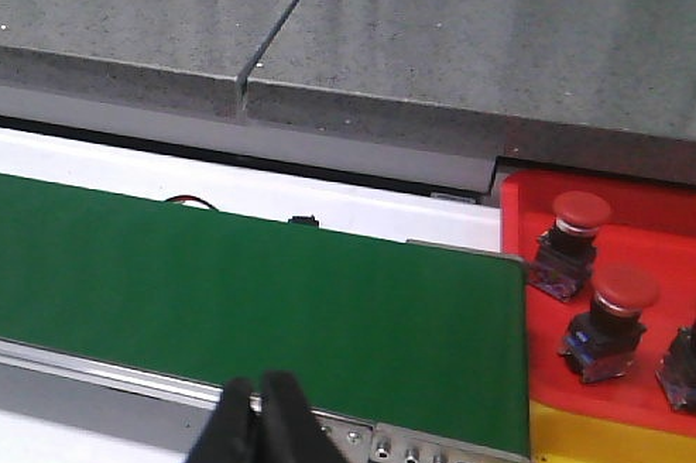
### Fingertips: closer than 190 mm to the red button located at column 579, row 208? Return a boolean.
false

